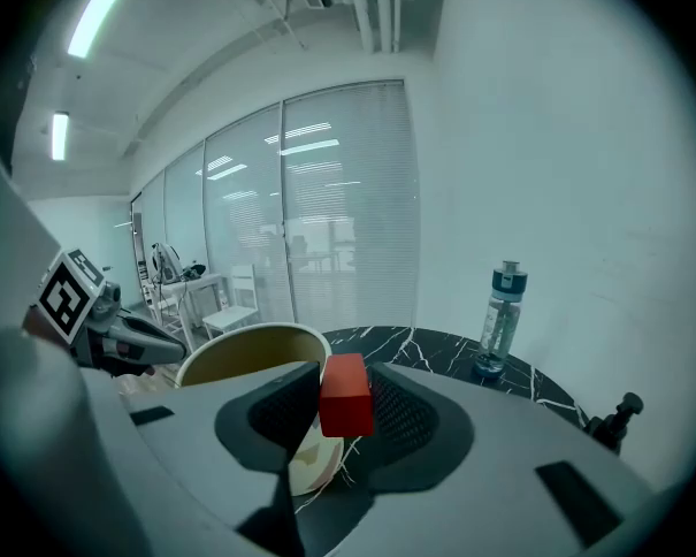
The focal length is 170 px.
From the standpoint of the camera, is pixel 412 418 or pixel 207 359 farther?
pixel 207 359

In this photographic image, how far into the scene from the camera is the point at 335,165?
120.6 centimetres

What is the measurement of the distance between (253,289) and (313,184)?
1.076m

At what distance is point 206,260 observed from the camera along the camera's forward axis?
1.679 metres

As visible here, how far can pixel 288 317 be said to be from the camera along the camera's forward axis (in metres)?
1.611

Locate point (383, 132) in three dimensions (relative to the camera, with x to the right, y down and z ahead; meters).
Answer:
(0.270, -1.107, 1.072)

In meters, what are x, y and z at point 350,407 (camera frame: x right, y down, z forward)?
(0.001, 0.082, 0.095)

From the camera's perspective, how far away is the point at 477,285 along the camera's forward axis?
106.3 cm

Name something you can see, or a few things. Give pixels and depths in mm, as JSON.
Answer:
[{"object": "red block", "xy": [345, 388], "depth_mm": 102}, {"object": "container", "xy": [252, 351], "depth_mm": 236}]

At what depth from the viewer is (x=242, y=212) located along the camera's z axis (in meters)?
1.455

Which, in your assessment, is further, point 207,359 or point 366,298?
point 366,298

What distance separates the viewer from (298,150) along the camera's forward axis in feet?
4.019

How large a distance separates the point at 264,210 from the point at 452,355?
1657 mm

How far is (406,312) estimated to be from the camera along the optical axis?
136.8 cm

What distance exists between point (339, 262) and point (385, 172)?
0.786 meters

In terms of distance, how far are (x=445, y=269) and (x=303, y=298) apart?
1203mm

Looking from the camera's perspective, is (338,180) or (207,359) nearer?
(207,359)

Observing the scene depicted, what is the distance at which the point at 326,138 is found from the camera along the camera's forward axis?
1163 millimetres
